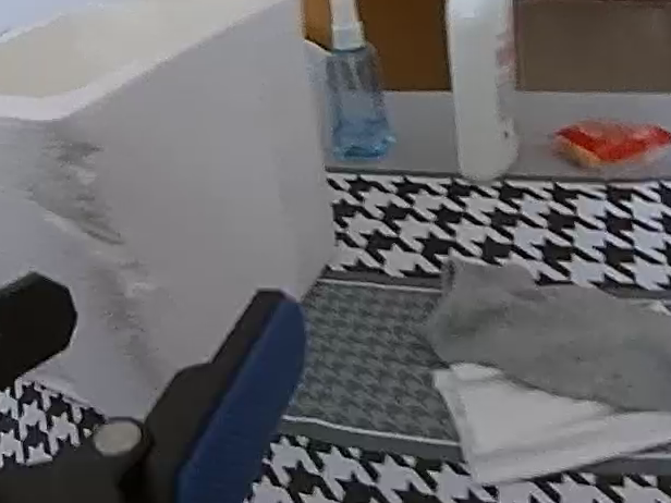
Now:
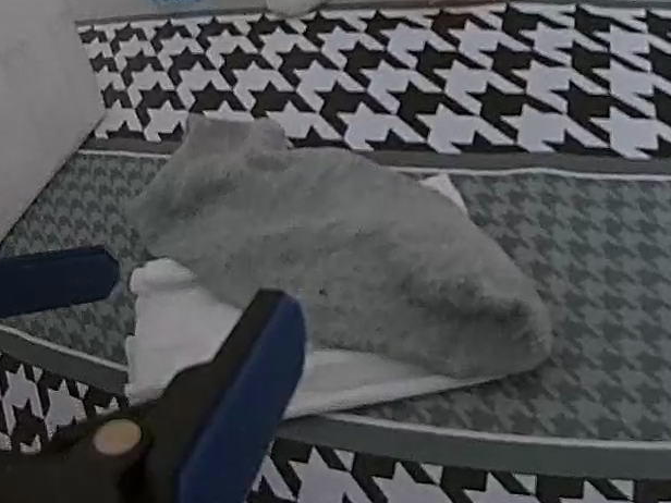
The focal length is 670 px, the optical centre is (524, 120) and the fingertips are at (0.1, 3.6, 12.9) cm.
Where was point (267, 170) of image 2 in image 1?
[531, 300]
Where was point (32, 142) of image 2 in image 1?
[296, 269]
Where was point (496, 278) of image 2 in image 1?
out of view
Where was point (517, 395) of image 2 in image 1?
out of view
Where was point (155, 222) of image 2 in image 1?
[444, 337]
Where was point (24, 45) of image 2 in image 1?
[298, 187]
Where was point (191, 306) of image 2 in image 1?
[505, 394]
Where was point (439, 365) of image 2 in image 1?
out of view
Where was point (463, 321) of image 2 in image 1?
out of view
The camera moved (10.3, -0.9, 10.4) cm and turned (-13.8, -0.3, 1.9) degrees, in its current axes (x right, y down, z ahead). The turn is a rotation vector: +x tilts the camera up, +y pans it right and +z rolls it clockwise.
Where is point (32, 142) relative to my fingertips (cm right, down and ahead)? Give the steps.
In image 1: (296, 269)
Lens distortion: too large to triangulate
Estimated depth ≈ 24.3 cm
Right of the camera ≈ -22.3 cm
Down from the camera ≈ 1.0 cm
From the fingertips = (right, down, depth) - fingertips = (-22.3, 1.0, 24.3) - (0.1, 3.6, 12.9) = (-22.4, -2.6, 11.4) cm
Between the fingers? no
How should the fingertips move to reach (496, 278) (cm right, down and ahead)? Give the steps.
In image 1: out of view, so can't triangulate
Estimated depth ≈ 17.2 cm
Right of the camera = (x - centre x) * depth / focal length = (496 - 524) * 17.2 / 670 = -0.7 cm
Down from the camera = (y - centre y) * depth / focal length = (278 - 120) * 17.2 / 670 = 4.1 cm
From the fingertips = (right, down, depth) - fingertips = (-0.7, 4.1, 17.2) - (0.1, 3.6, 12.9) = (-0.8, 0.5, 4.3) cm
Between the fingers? no
